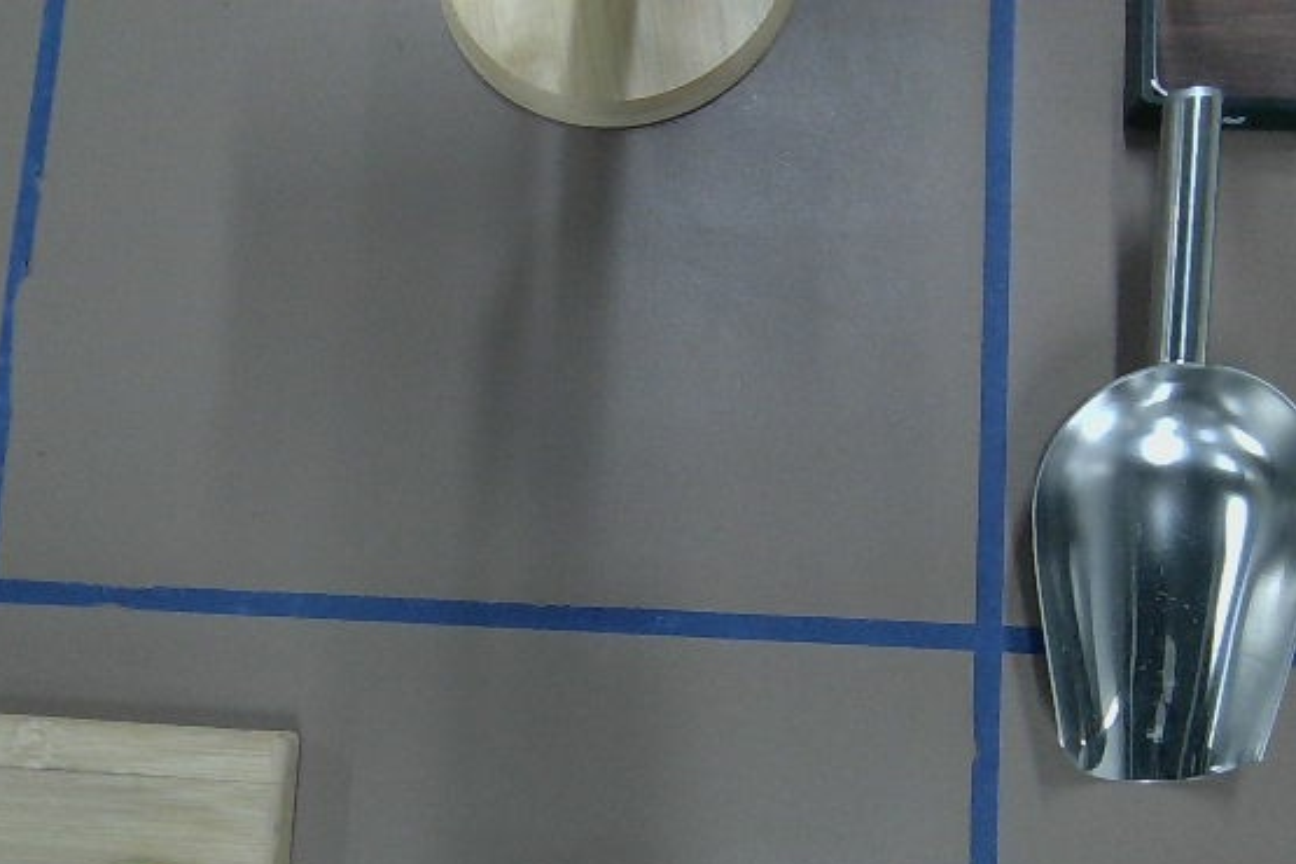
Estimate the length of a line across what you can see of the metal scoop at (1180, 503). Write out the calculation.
True size ~ 23.7 cm
Opposite edges: (1180, 92), (1180, 778)
Apparent size = 778 - 92 = 686 px
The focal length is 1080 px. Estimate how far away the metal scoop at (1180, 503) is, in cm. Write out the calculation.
Depth = focal length * true size / apparent size = 1080 * 23.7 / 686 = 37.3 cm
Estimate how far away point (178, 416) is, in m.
0.440
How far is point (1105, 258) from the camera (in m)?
0.418
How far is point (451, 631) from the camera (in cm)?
42.1
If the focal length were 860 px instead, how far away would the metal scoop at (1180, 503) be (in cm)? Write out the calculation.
Depth = focal length * true size / apparent size = 860 * 23.7 / 686 = 29.7 cm
